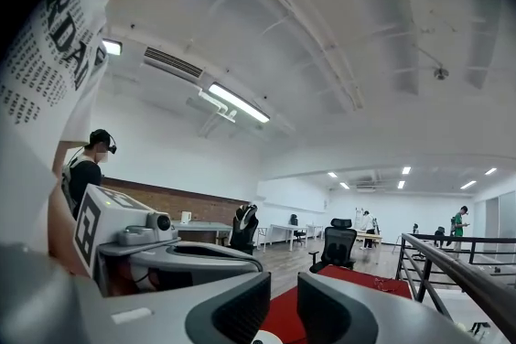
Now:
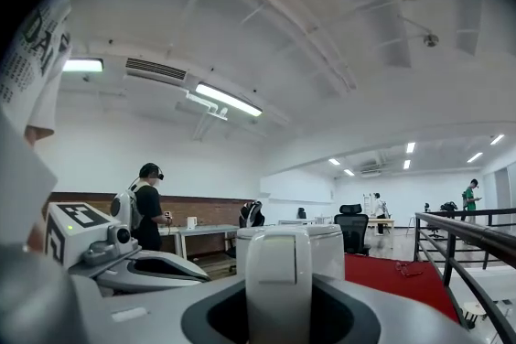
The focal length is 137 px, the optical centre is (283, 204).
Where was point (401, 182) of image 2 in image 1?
[394, 200]
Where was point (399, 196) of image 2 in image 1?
[390, 213]
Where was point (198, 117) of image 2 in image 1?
[207, 115]
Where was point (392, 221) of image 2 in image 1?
[380, 238]
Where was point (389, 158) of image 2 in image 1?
[384, 176]
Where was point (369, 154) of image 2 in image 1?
[366, 171]
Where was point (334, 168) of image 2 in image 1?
[331, 180]
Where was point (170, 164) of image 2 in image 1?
[172, 156]
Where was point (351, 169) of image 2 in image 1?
[347, 183]
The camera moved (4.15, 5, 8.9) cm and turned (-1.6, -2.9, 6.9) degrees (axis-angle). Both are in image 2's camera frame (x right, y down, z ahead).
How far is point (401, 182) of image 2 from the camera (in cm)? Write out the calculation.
In image 1: (394, 200)
Lens distortion: too large to triangulate
Depth by eye ≈ 441.0 cm
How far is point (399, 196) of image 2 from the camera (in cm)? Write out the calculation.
In image 1: (390, 213)
Lens distortion: too large to triangulate
Depth by eye ≈ 449.2 cm
